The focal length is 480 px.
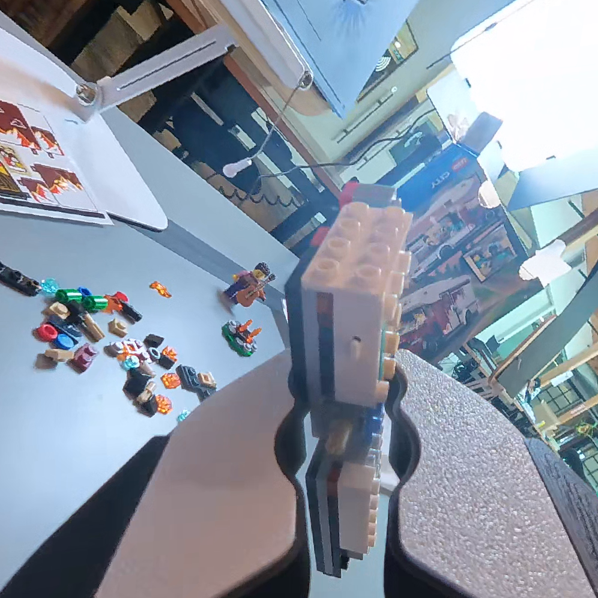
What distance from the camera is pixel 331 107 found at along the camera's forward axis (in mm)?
420

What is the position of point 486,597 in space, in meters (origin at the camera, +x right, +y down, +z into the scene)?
(0.026, 0.041, 0.057)

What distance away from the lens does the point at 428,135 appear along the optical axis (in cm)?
82.2

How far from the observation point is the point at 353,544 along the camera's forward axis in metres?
0.125

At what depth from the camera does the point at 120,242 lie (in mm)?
356

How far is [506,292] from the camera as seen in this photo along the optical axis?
645 mm

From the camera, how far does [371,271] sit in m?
0.094

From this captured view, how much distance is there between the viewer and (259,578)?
62 millimetres

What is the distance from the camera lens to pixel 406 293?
62.7 centimetres

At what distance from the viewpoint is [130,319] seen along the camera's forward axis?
0.992 ft
